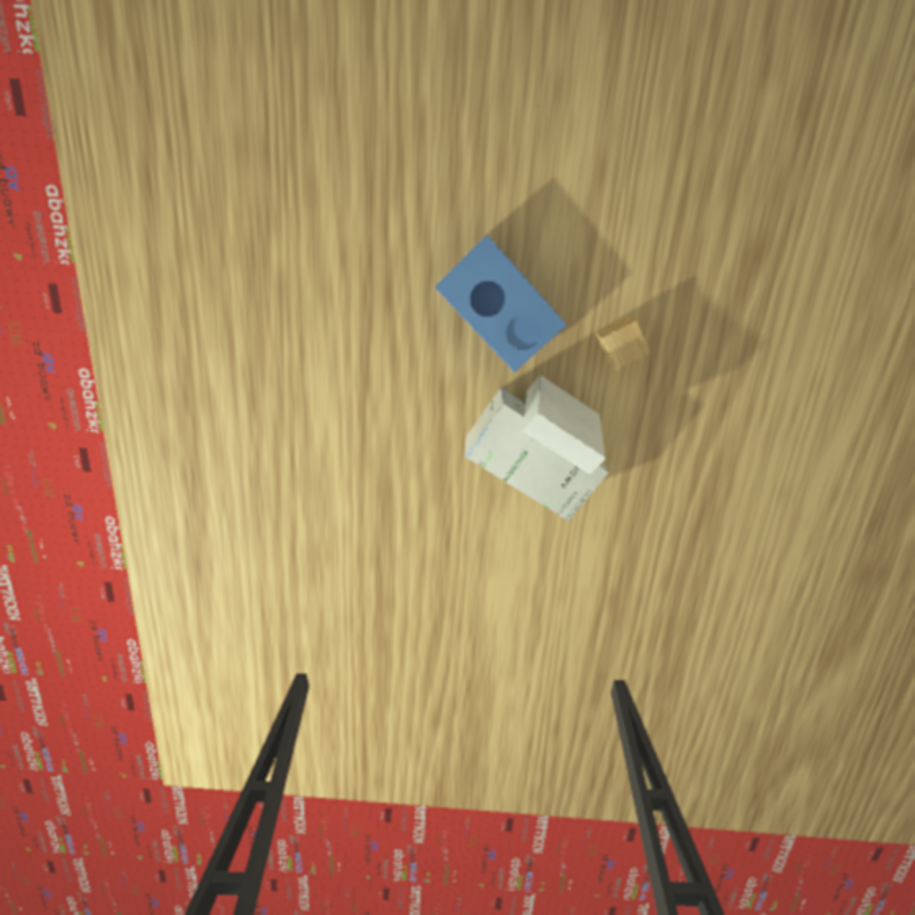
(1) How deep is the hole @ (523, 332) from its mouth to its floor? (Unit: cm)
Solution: 0.4 centimetres.
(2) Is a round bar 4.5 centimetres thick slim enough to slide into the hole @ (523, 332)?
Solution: Nope.
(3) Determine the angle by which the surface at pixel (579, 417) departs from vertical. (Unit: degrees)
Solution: 11 deg.
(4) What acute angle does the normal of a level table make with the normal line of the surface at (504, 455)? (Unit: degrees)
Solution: 0 deg.
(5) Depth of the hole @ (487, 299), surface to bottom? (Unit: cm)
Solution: 1.7 centimetres.
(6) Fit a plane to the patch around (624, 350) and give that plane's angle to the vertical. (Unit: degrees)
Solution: 90 deg.
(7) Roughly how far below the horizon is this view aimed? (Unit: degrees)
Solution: 68 deg.
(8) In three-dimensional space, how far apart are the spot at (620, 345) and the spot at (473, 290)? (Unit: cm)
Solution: 12.2 centimetres.
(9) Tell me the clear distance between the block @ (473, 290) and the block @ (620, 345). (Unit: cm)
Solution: 3.0 centimetres.
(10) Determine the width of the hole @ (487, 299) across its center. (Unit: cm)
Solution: 2.7 centimetres.
